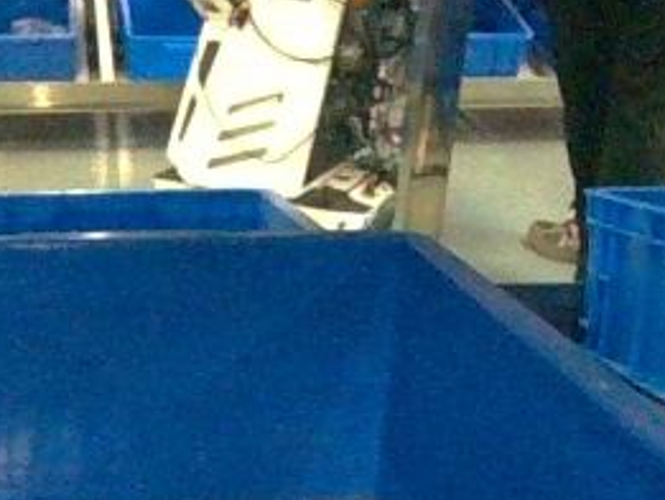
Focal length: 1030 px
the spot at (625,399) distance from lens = 37 centimeters.
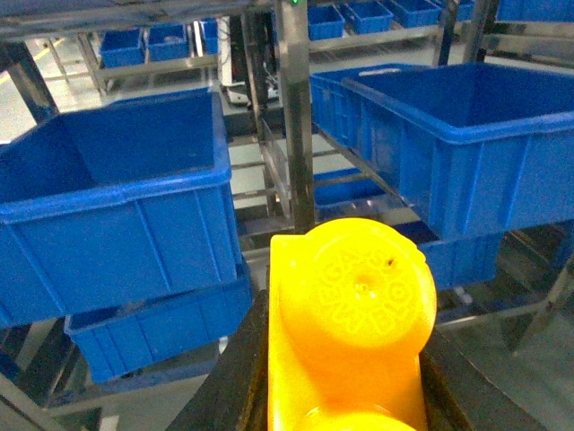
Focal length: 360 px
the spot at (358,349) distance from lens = 6 centimeters.
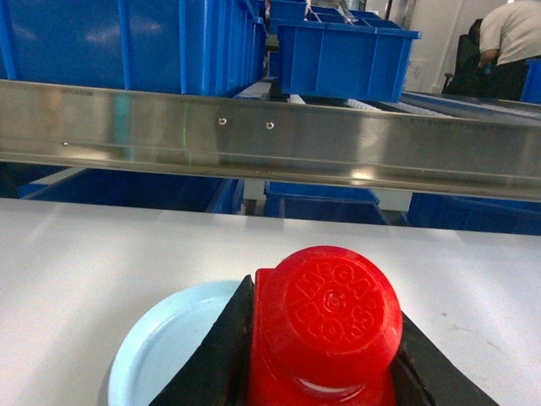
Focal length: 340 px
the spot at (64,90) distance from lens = 38 centimeters.
